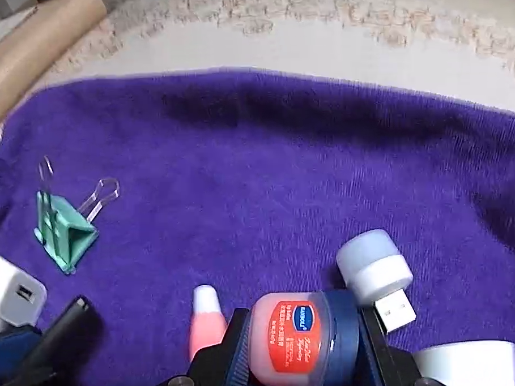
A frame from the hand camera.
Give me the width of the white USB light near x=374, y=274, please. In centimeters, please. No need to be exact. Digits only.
2
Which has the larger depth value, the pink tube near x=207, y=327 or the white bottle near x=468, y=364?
pink tube
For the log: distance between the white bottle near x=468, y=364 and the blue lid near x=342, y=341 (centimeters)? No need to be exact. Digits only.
4
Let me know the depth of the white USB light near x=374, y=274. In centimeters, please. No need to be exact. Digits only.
12
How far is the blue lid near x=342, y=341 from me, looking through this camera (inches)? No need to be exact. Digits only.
4
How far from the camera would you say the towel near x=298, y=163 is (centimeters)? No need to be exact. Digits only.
17
